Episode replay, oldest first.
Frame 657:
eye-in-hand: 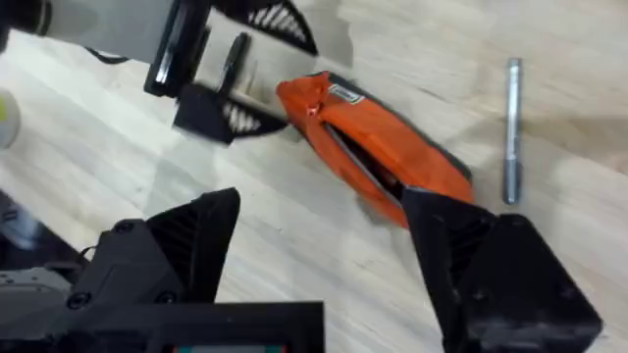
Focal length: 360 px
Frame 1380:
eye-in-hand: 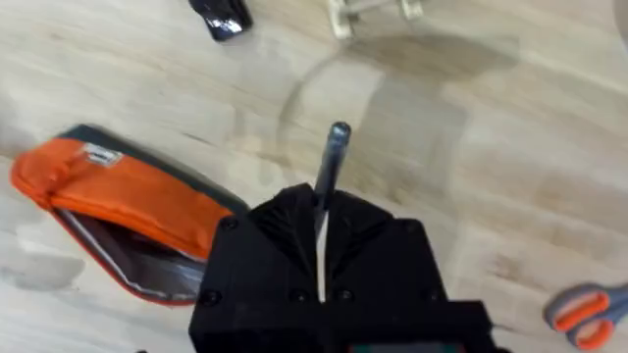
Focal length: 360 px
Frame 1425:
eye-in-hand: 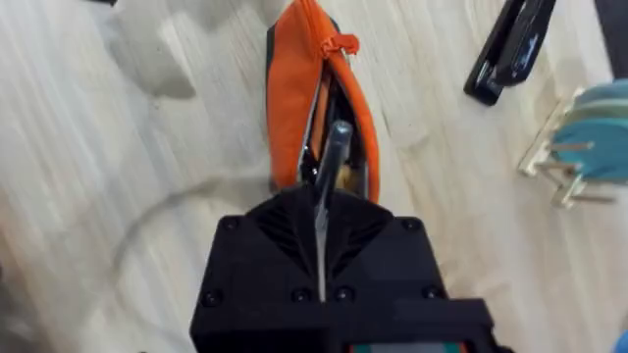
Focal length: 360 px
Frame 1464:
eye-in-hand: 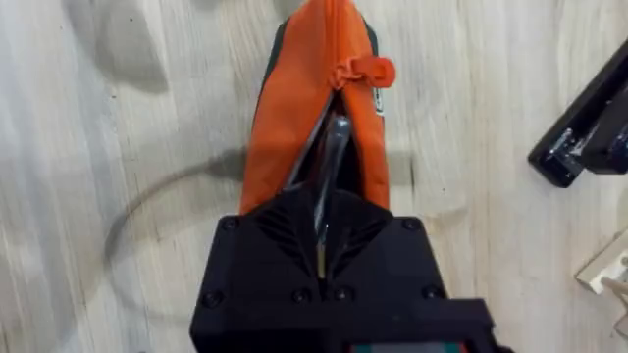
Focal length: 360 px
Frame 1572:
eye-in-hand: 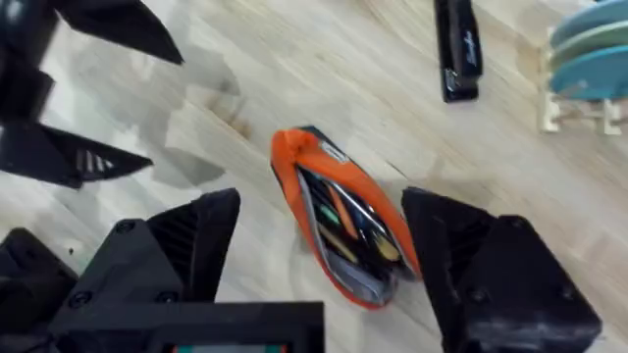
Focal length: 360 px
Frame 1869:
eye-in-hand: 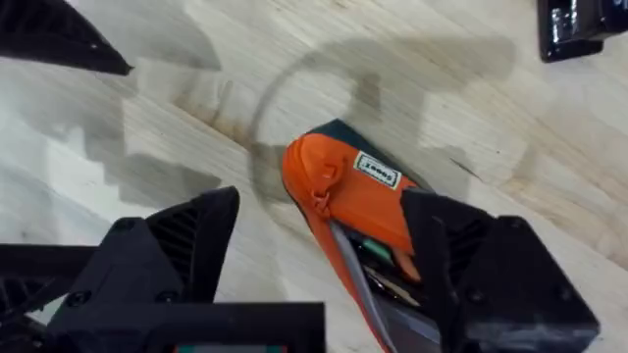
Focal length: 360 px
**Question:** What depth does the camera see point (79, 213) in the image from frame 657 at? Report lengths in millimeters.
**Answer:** 596

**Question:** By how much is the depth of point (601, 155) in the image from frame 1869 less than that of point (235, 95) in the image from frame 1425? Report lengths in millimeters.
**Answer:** 74

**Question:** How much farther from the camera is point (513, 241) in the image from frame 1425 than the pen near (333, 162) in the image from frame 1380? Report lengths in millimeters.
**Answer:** 265

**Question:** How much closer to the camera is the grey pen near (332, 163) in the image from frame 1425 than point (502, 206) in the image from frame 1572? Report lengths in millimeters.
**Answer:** 249

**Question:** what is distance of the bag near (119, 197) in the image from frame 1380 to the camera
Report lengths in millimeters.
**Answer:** 308

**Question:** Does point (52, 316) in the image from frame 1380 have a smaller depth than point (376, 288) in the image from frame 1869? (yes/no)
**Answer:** no

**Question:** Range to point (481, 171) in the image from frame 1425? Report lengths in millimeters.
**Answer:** 432

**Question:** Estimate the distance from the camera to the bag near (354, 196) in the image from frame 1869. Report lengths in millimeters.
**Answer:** 240

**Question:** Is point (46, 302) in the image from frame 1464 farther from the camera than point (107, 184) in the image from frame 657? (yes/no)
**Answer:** no

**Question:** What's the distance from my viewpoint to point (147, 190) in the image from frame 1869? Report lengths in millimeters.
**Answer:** 342

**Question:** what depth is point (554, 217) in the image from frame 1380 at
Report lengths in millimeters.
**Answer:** 384

